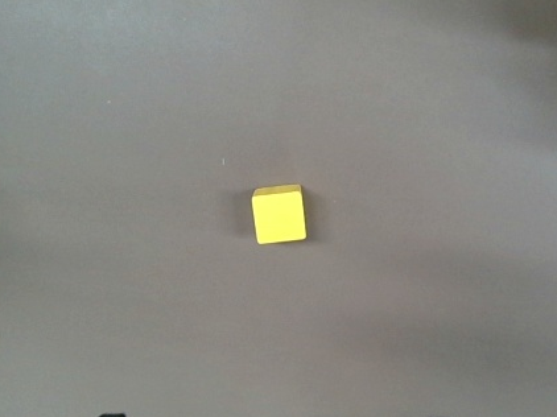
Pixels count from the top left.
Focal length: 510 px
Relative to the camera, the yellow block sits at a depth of 50.3cm.
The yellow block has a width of 5.0cm.
